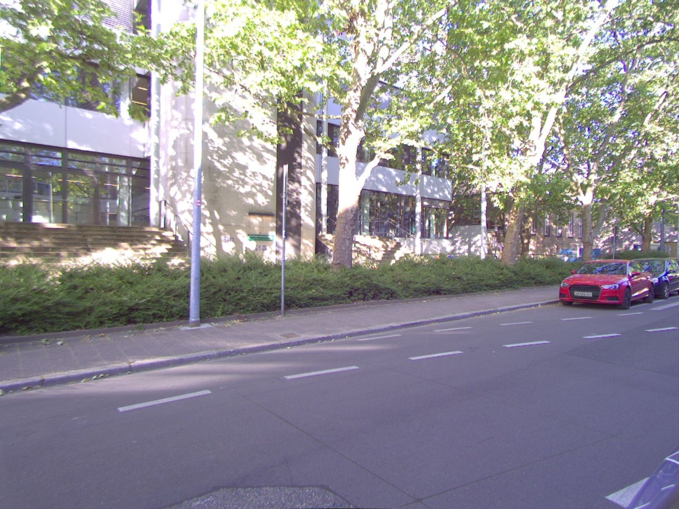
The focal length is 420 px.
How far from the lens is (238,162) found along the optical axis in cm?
1738

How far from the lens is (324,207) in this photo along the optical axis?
70.3 ft

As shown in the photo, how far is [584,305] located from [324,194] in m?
12.8

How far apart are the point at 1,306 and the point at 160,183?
11.9m

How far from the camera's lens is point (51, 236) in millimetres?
13196

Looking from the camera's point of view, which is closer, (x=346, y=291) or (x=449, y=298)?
(x=346, y=291)

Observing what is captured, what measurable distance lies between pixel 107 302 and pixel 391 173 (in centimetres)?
2473

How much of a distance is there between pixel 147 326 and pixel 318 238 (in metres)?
14.0

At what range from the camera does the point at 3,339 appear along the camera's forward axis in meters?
6.34

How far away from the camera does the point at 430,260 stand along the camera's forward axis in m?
15.3

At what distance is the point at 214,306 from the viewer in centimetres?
874

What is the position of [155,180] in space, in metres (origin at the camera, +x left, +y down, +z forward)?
(7.10, -2.76, 16.22)

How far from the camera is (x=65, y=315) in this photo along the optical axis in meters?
7.01

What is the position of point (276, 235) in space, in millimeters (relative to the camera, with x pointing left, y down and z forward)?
(2762, -802, 18610)

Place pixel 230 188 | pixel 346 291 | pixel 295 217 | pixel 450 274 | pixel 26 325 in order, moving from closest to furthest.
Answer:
pixel 26 325
pixel 346 291
pixel 450 274
pixel 230 188
pixel 295 217

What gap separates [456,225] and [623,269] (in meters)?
27.9

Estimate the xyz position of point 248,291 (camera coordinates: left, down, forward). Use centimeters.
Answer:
(200, 78, 923)

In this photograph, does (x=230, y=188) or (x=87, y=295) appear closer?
(x=87, y=295)

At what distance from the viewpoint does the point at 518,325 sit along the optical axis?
8906 millimetres

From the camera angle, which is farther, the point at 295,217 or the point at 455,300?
the point at 295,217

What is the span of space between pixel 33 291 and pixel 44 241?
7216 millimetres

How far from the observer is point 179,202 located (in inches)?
651

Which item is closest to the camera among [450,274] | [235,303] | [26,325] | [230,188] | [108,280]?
[26,325]
